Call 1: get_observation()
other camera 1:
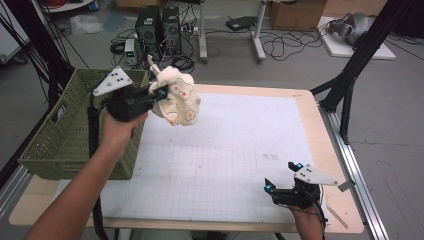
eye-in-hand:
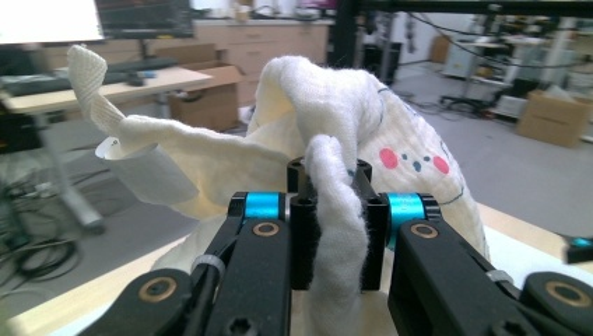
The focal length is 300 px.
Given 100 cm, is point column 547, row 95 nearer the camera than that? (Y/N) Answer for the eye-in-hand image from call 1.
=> N.
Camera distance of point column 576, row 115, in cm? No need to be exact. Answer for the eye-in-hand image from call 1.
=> 240 cm.
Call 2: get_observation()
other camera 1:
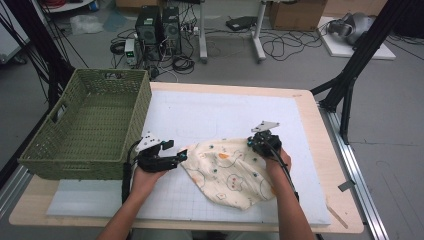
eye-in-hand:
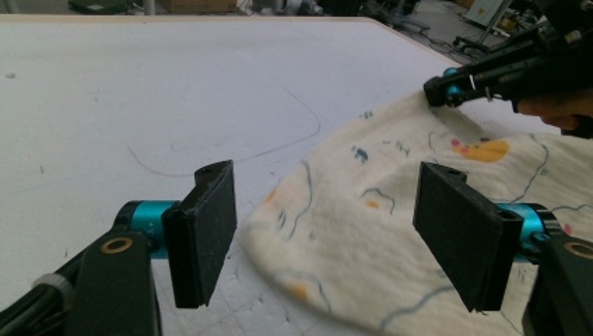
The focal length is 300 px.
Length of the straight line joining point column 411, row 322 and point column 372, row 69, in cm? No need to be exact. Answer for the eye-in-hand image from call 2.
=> 32 cm.
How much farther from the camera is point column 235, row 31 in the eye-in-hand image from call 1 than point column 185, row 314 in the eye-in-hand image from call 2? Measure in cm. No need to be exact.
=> 257 cm.
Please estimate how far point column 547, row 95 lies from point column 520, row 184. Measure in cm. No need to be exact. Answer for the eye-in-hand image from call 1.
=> 118 cm.
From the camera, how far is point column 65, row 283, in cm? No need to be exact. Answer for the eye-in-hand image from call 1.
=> 120 cm.
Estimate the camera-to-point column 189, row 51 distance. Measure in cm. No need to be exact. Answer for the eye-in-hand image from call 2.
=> 30 cm.
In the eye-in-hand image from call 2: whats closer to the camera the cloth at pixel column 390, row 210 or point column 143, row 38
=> The cloth at pixel column 390, row 210.
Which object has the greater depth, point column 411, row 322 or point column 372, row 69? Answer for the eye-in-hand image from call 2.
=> Point column 372, row 69.
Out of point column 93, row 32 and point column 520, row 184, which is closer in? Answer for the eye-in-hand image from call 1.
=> Point column 93, row 32.
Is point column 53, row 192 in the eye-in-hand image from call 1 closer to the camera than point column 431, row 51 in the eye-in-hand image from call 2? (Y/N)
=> N.
